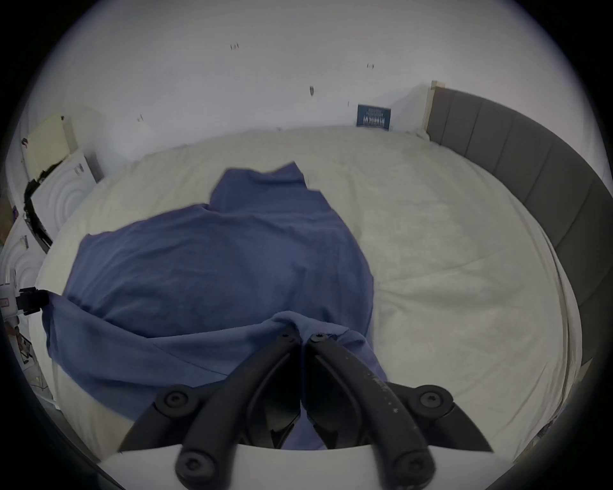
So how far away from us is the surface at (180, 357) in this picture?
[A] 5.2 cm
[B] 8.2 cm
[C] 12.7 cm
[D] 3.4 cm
C
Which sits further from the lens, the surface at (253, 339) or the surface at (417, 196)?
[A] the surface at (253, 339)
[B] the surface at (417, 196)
B
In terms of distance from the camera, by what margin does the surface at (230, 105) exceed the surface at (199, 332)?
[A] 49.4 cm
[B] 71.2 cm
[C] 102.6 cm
A
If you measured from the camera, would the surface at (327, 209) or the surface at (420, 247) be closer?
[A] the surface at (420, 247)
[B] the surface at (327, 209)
A
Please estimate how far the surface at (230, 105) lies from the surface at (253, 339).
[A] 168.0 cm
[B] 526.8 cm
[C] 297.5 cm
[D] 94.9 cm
D
